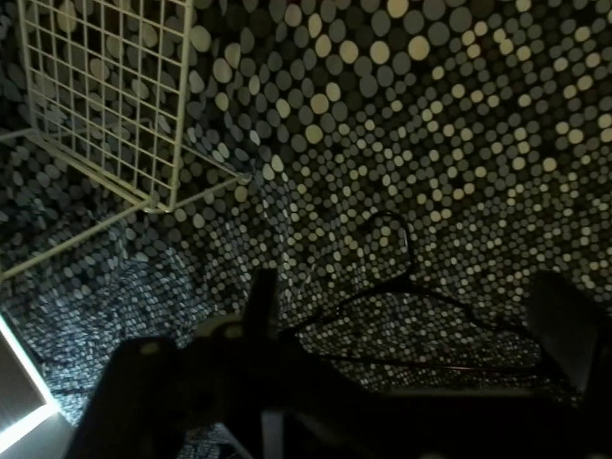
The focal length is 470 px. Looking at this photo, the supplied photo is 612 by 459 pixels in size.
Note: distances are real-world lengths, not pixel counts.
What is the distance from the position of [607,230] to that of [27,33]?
2.896 feet

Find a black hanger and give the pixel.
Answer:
(401, 285)

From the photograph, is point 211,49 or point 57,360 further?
point 57,360

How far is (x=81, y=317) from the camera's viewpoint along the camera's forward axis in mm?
1041

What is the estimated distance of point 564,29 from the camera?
1.416 feet

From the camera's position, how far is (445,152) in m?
0.514

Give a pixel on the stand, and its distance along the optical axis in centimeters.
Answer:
(181,108), 50.0 centimeters

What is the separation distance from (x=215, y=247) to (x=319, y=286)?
181 millimetres

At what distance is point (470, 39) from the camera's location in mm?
463

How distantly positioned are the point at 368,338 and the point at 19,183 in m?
0.775

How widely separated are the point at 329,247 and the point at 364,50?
0.256 metres

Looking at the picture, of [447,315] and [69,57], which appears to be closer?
[447,315]

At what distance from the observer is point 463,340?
618mm

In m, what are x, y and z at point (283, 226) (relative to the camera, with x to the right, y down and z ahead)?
(-0.032, -0.004, 0.661)

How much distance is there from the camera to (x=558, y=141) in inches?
18.30

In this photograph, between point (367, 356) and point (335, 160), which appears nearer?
point (335, 160)

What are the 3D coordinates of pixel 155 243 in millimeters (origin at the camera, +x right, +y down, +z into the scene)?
(-260, 24, 810)

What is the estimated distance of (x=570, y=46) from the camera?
433mm

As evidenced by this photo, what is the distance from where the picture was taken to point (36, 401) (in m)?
1.313
